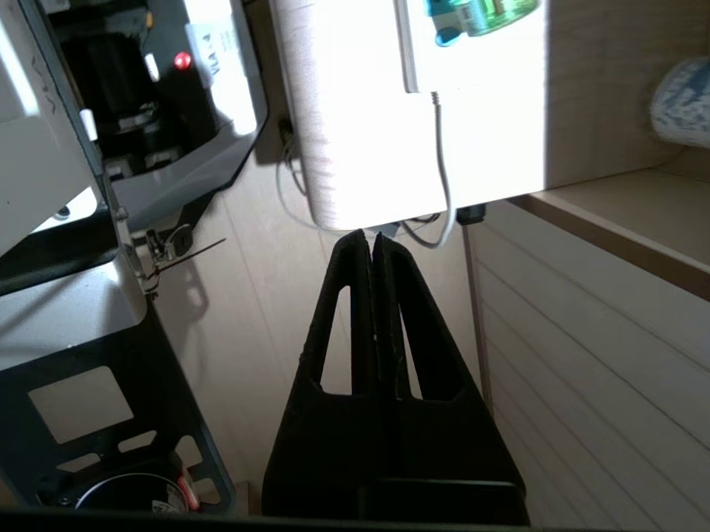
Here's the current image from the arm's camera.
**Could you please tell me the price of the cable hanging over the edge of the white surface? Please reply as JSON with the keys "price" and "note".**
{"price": null, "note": "The cable's price can't be told from the photo."}

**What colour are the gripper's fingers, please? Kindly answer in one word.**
Black

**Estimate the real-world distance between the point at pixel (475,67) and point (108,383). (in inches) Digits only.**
15.5

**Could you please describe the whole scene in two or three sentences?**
A black two-fingered gripper points into the scene from the bottom, with its fingertips close together. Ahead of it is a brightly lit white surface with a cable hanging over its edge and a greenish object near the top of the view. Dark and silver equipment stands on the left, and a pale wooden shelf and grooved panelling are on the right.

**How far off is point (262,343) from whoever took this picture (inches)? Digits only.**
55.4

